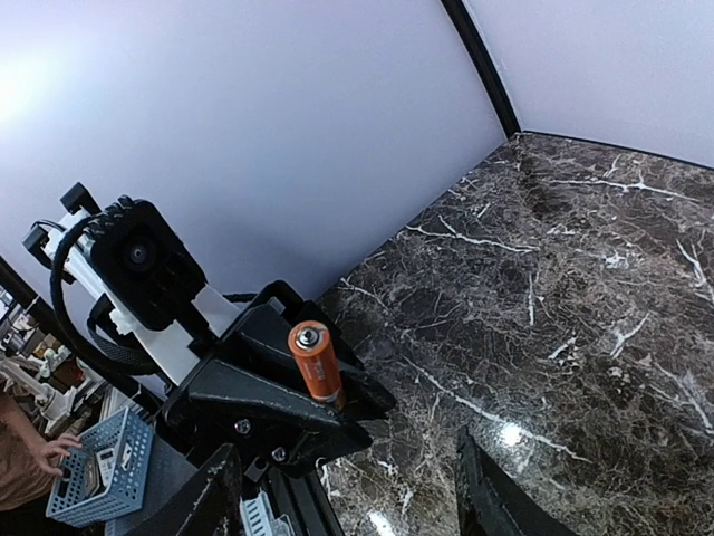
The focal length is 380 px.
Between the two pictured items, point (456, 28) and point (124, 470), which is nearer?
point (124, 470)

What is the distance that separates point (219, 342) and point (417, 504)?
11.73 inches

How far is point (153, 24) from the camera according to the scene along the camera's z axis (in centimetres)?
48.9

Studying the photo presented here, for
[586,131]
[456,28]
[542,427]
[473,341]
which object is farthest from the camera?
[456,28]

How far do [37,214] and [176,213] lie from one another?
266 mm

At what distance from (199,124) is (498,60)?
0.62 meters

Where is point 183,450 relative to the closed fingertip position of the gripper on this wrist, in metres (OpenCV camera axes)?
(-0.075, 0.031, 0.057)

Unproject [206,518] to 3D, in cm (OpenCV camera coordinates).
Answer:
(-3.0, 5.4, 6.7)

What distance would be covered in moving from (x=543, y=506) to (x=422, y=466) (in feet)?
0.46

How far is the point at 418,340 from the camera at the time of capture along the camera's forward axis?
0.51 m

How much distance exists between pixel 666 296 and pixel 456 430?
0.943ft

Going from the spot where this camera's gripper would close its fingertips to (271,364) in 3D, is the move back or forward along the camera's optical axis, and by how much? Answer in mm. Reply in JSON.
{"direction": "forward", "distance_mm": 62}

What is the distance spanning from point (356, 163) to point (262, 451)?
63.1cm

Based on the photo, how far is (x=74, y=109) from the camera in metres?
0.49

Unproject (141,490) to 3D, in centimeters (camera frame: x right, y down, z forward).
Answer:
(-37.9, 40.8, 55.3)

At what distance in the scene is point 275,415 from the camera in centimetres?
12.4

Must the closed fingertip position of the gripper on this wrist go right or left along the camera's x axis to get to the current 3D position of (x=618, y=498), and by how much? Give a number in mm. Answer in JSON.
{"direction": "right", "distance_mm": 236}

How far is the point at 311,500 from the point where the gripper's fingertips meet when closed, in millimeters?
387

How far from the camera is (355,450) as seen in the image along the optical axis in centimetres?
11.5

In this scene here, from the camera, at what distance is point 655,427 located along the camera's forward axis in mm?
252

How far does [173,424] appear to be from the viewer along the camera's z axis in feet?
0.47

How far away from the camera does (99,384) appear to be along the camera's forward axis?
0.98m

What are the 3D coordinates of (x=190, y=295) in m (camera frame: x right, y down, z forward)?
(-0.068, 0.011, 0.157)

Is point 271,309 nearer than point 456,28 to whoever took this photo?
Yes

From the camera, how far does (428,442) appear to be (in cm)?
38.8

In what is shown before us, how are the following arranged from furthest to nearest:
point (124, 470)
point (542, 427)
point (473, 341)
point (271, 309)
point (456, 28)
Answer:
point (456, 28) → point (124, 470) → point (473, 341) → point (542, 427) → point (271, 309)
